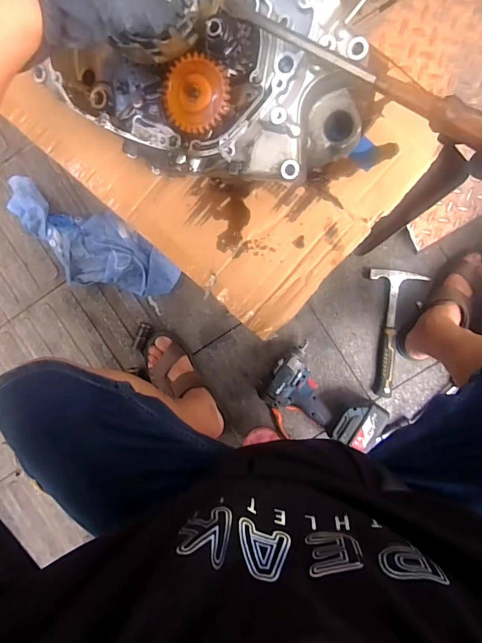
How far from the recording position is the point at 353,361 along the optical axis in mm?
856

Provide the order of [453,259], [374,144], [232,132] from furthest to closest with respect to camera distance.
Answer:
[453,259]
[374,144]
[232,132]

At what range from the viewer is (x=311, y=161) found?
17.33 inches

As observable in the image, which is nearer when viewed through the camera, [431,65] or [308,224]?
[308,224]

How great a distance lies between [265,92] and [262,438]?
675 mm

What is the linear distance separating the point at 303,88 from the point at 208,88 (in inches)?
3.72

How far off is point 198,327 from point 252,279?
0.386 m

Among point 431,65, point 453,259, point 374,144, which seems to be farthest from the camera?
point 453,259

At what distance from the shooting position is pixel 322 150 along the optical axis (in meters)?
0.434

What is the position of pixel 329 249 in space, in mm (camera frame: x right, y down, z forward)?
(115, -94, 508)

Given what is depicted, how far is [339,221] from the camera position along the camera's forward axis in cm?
50.8

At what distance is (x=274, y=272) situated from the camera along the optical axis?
51.1cm

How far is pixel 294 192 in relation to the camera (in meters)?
0.509

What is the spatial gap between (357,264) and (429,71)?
0.370 meters

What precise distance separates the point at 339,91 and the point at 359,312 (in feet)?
1.664

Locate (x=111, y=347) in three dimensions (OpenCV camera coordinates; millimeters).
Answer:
(-292, 59, 879)

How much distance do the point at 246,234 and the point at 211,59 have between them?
213 mm

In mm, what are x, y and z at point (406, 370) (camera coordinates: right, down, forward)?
(361, 107, 850)

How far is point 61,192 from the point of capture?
88.4 centimetres

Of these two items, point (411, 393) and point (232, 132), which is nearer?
point (232, 132)

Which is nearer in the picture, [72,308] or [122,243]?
[122,243]

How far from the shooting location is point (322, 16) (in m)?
0.329

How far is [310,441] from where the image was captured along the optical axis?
47.2 centimetres
